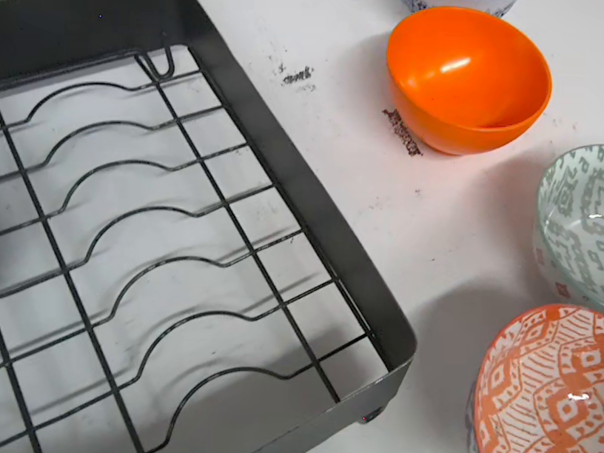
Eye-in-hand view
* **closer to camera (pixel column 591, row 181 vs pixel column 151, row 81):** Pixel column 591, row 181.
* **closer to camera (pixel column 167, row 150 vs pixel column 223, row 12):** Pixel column 167, row 150.
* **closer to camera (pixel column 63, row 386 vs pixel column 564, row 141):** Pixel column 63, row 386.
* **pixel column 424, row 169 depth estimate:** 36.1 cm.
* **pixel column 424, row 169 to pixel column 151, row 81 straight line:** 19.4 cm.
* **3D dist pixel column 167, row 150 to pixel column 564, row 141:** 29.4 cm.
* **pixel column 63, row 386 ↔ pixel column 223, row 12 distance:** 30.5 cm.
